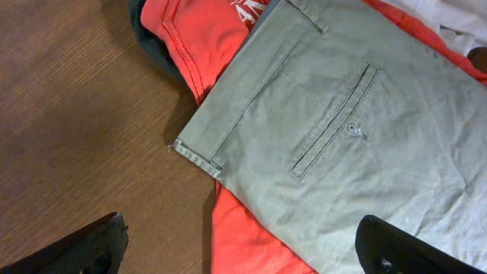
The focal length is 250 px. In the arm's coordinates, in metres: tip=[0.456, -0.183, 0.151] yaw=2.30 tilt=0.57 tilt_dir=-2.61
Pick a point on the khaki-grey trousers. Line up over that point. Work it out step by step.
Khaki-grey trousers: pixel (335, 129)
Going straight down, the gripper lands at: (221, 190)
Error right in the picture ~ 0.107 m
Error up in the picture ~ 0.060 m
Picture right, in the arm's axes = (cos(yaw), sin(yaw)) = (cos(2.30), sin(2.30)) = (-0.666, 0.746)
Picture up, in the arm's axes = (-sin(yaw), cos(yaw)) = (-0.746, -0.666)
Move = error right * picture right + error up * picture up = 0.107 * (-0.666, 0.746) + 0.060 * (-0.746, -0.666) = (-0.116, 0.040) m
New position = tip + move = (0.456, -0.183) + (-0.116, 0.040) = (0.340, -0.143) m
Length of the move = sqrt((-0.116)**2 + 0.040**2) = 0.123 m
Lined up already (within 0.02 m)? 0.123 >= 0.02, so no
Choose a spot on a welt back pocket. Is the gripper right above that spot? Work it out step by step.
Welt back pocket: pixel (322, 140)
Going straight down, the gripper lands at: (221, 190)
Error right in the picture ~ 0.094 m
Error up in the picture ~ 0.049 m
Picture right, in the arm's axes = (cos(yaw), sin(yaw)) = (cos(2.30), sin(2.30)) = (-0.666, 0.746)
Picture up, in the arm's axes = (-sin(yaw), cos(yaw)) = (-0.746, -0.666)
Move = error right * picture right + error up * picture up = 0.094 * (-0.666, 0.746) + 0.049 * (-0.746, -0.666) = (-0.099, 0.037) m
New position = tip + move = (0.456, -0.183) + (-0.099, 0.037) = (0.357, -0.146) m
Length of the move = sqrt((-0.099)**2 + 0.037**2) = 0.106 m
Lined up (within 0.02 m)? 0.106 >= 0.02, so no
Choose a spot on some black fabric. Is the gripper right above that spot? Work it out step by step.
Black fabric: pixel (153, 45)
Going straight down, the gripper lands at: (221, 190)
Error right in the picture ~ -0.065 m
Error up in the picture ~ 0.127 m
Picture right, in the arm's axes = (cos(yaw), sin(yaw)) = (cos(2.30), sin(2.30)) = (-0.666, 0.746)
Picture up, in the arm's axes = (-sin(yaw), cos(yaw)) = (-0.746, -0.666)
Move = error right * picture right + error up * picture up = -0.065 * (-0.666, 0.746) + 0.127 * (-0.746, -0.666) = (-0.051, -0.133) m
New position = tip + move = (0.456, -0.183) + (-0.051, -0.133) = (0.405, -0.316) m
Length of the move = sqrt((-0.051)**2 + (-0.133)**2) = 0.142 m
Lined up (within 0.02 m)? 0.142 >= 0.02, so no
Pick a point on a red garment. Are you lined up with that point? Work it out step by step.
Red garment: pixel (202, 30)
Going straight down, the gripper lands at: (221, 190)
Error right in the picture ~ -0.023 m
Error up in the picture ~ 0.140 m
Picture right, in the arm's axes = (cos(yaw), sin(yaw)) = (cos(2.30), sin(2.30)) = (-0.666, 0.746)
Picture up, in the arm's axes = (-sin(yaw), cos(yaw)) = (-0.746, -0.666)
Move = error right * picture right + error up * picture up = -0.023 * (-0.666, 0.746) + 0.140 * (-0.746, -0.666) = (-0.089, -0.110) m
New position = tip + move = (0.456, -0.183) + (-0.089, -0.110) = (0.367, -0.293) m
Length of the move = sqrt((-0.089)**2 + (-0.110)**2) = 0.141 m
Lined up (within 0.02 m)? 0.141 >= 0.02, so no
